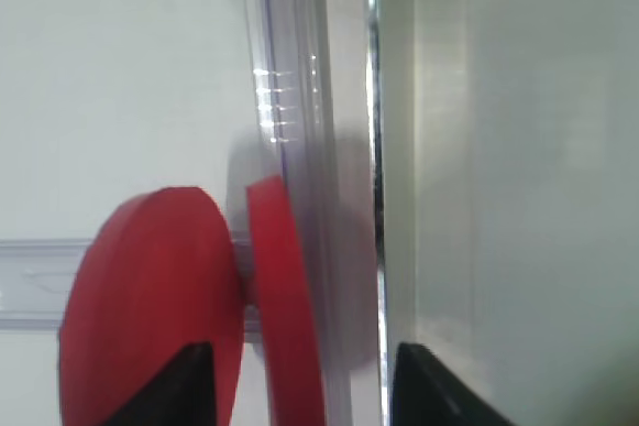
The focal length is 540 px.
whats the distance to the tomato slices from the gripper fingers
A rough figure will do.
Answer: Roughly 1 inch.
